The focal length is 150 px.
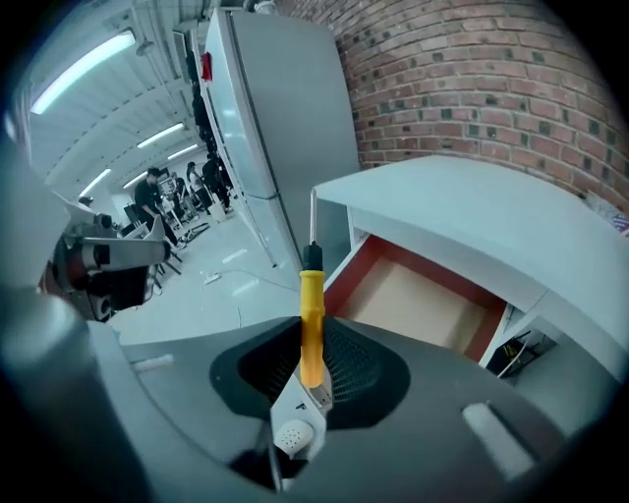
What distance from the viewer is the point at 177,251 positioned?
2.211 m

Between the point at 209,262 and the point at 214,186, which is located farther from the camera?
the point at 214,186

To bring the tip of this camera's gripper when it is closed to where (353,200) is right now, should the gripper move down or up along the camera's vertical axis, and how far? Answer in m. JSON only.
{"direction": "up", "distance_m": 0.110}

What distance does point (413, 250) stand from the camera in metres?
0.195

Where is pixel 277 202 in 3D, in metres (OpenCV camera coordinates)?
(-0.142, -0.169, 0.563)

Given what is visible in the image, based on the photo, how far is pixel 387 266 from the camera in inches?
13.82

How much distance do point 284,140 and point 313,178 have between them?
0.196 metres

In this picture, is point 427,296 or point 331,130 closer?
point 427,296

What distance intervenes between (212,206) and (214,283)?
2327 mm

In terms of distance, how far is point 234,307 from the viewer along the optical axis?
1008 mm

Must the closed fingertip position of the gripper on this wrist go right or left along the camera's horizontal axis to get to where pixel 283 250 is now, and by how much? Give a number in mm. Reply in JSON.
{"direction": "left", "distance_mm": 142}

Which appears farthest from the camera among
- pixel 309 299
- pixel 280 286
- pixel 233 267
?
pixel 233 267

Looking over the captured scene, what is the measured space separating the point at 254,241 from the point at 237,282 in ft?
2.246

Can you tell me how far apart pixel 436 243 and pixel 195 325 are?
4.814 feet

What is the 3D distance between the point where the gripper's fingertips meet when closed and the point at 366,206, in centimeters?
13.1

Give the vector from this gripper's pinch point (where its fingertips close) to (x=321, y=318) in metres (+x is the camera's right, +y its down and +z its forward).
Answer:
(0.013, 0.002, -0.001)

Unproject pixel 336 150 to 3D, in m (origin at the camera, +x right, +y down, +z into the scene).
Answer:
(0.108, -0.453, 0.632)

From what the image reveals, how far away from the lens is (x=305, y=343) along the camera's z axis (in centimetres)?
10.1

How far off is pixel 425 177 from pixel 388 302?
270 mm

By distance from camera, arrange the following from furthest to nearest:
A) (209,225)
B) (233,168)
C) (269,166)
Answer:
(209,225), (233,168), (269,166)

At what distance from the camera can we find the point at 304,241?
711 mm

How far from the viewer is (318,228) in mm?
741

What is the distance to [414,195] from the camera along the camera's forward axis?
0.162 m

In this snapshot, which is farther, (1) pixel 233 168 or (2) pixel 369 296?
(1) pixel 233 168

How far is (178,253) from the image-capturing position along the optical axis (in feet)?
6.843

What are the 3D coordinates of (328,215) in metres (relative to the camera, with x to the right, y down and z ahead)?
(0.076, -0.155, 0.748)

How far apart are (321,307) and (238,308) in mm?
1139
